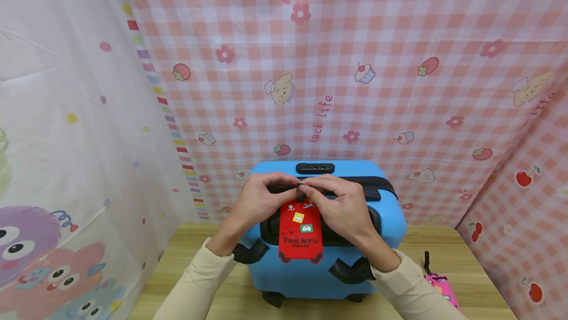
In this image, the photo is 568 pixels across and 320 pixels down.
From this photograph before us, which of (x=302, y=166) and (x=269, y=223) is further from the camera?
(x=302, y=166)

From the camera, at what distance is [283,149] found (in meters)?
0.61

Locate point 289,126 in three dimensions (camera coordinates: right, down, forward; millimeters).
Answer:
(9, -95, 559)

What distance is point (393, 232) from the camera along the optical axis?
0.37 m

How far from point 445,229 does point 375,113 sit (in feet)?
1.89

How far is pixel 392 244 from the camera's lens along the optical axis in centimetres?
37.6

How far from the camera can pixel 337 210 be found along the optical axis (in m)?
0.31

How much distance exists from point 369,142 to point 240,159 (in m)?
0.35

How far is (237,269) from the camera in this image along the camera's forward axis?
64.3 cm

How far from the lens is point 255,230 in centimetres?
38.0

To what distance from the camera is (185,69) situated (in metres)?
0.46

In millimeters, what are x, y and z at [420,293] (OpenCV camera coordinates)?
(171, 189, 283)

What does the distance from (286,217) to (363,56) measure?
382 millimetres

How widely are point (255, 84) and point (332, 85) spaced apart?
17.0 centimetres

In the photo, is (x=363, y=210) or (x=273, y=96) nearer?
(x=363, y=210)

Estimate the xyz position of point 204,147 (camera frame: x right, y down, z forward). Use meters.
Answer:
(-0.221, -0.038, 0.598)

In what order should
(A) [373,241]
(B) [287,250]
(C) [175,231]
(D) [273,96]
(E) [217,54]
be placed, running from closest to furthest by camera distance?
1. (A) [373,241]
2. (B) [287,250]
3. (E) [217,54]
4. (D) [273,96]
5. (C) [175,231]

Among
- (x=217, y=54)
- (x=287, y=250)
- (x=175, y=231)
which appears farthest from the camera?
(x=175, y=231)

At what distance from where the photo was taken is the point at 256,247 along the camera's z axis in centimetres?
36.6

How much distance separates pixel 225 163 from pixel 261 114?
0.680 feet

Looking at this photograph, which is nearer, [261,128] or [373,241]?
[373,241]

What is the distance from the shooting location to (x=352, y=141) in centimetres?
57.3

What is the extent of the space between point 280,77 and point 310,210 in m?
0.31
